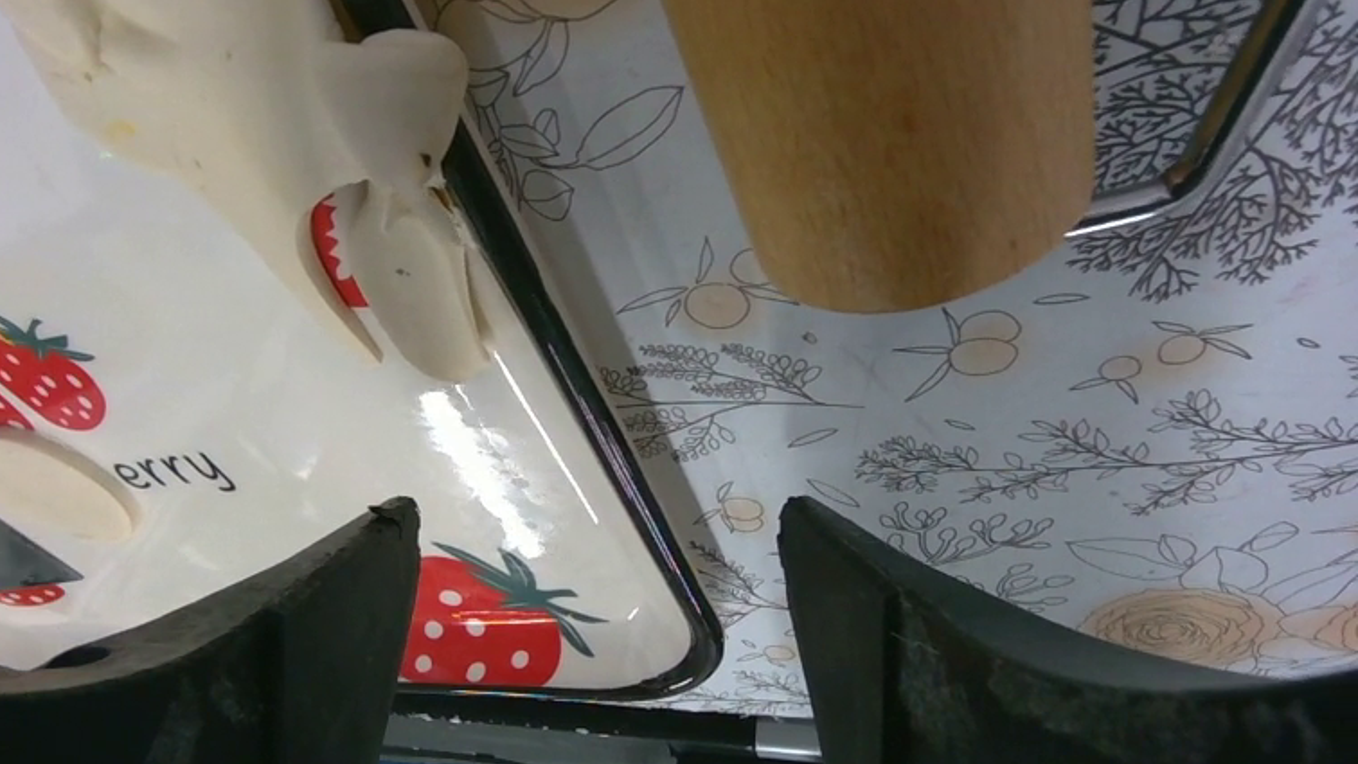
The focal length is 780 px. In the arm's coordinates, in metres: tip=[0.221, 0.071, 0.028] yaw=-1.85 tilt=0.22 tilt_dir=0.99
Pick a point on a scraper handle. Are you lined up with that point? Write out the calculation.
Scraper handle: at (894, 94)
Where the gripper would land: (610, 471)
Gap right in the picture ~ 0.032 m
Gap up in the picture ~ 0.090 m
Picture right, in the arm's axes = (cos(yaw), sin(yaw)) = (cos(-1.85), sin(-1.85)) = (-0.276, -0.961)
Picture up, in the arm's axes = (-sin(yaw), cos(yaw)) = (0.961, -0.276)
Move = gap right * picture right + gap up * picture up = 0.032 * (-0.276, -0.961) + 0.090 * (0.961, -0.276) = (0.078, -0.056) m
Target = tip + move = (0.221, 0.071) + (0.078, -0.056) = (0.299, 0.015) m
Distance to move = sqrt(0.078**2 + (-0.056)**2) = 0.096 m
Lined up (within 0.02 m)? 0.096 >= 0.02, so no
